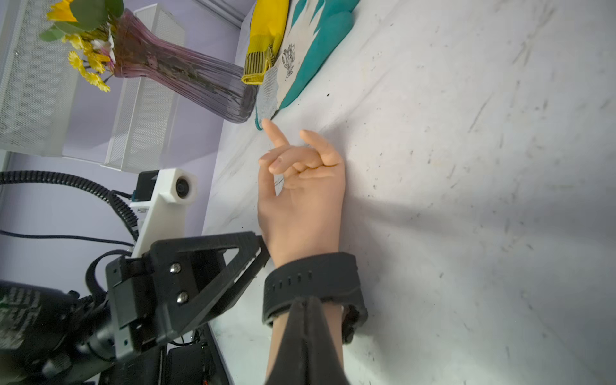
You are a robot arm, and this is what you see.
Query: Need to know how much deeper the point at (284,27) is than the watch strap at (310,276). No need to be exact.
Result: 0.23 m
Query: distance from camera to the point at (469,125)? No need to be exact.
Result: 0.13 m
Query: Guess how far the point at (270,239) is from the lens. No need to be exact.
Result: 0.18 m
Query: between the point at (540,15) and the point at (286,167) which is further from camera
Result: The point at (286,167)
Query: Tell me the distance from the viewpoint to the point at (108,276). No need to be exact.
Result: 0.15 m
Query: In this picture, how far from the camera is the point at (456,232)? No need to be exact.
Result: 0.12 m
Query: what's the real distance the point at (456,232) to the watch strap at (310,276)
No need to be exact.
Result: 0.09 m
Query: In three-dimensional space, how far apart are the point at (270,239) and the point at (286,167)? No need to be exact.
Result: 0.06 m
